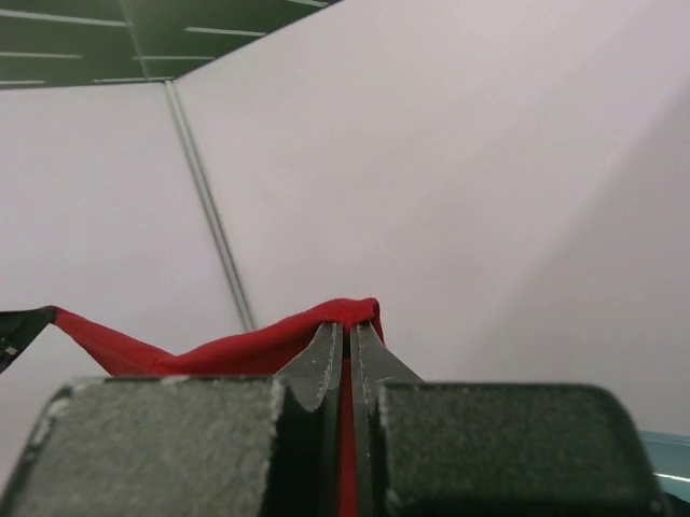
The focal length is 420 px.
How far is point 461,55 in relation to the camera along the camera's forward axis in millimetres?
636

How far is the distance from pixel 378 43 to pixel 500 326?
56.7 cm

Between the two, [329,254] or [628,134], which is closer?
[628,134]

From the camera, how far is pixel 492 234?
0.734 m

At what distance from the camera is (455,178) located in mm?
726

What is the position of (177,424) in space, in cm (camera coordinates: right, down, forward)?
(-1.5, 1.3, 3.7)

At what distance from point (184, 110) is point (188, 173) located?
16.6 centimetres

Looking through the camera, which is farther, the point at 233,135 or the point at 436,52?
the point at 233,135

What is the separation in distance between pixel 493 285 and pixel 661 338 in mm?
279

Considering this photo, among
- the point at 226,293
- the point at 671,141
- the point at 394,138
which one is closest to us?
the point at 671,141

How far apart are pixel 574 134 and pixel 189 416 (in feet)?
2.331

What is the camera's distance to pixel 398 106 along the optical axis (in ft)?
2.374

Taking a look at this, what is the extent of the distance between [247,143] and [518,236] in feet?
2.011

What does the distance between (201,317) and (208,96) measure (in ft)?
1.803

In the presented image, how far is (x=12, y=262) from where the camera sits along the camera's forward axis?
0.761 meters

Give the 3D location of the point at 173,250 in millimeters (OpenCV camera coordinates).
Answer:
(-437, -65, 1024)

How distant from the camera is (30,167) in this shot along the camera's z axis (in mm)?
791

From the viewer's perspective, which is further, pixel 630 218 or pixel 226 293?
pixel 226 293

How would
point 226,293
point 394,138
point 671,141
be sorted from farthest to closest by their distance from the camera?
point 226,293 > point 394,138 > point 671,141

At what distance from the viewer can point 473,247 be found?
2.498 feet

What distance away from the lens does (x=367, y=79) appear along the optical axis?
2.394 feet

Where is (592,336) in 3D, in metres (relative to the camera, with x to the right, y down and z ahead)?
(0.433, 0.106, 0.719)

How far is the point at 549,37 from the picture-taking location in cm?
56.9
